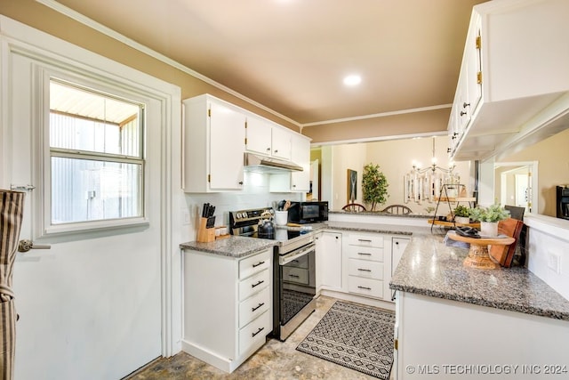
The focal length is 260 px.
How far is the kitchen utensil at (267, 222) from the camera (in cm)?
269.9
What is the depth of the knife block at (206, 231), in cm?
228.9
